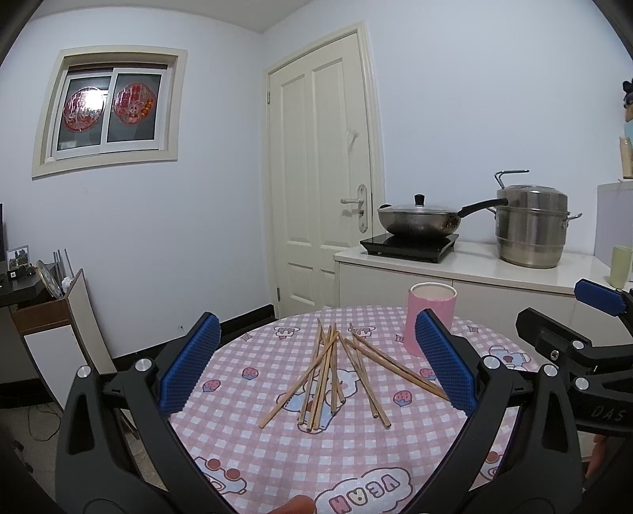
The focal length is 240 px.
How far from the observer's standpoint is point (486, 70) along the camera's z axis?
0.692 meters

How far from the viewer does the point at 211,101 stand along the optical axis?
1395 mm

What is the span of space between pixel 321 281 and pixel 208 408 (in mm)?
1339

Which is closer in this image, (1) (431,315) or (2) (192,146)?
(1) (431,315)

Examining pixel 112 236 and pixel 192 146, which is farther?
pixel 192 146

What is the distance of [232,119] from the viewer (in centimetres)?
153.6

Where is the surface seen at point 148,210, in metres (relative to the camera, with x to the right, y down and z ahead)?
(-1.024, -0.202, 1.214)

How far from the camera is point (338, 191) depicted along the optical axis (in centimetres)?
136.5

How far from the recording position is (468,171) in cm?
88.6

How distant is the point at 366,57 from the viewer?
105.8cm

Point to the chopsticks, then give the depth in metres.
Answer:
(334, 385), 0.307 metres

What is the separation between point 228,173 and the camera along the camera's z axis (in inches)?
62.52

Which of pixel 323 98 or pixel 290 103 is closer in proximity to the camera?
pixel 323 98

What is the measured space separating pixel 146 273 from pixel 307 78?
1625 mm

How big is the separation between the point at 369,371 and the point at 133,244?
145.0 cm

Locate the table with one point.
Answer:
[277,455]

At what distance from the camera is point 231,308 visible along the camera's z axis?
170.2 cm

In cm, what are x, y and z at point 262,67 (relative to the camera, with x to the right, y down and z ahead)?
(-46.1, -147.3, 161.0)

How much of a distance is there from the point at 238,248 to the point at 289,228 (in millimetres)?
404

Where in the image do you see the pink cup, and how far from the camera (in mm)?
(432, 300), 330 mm
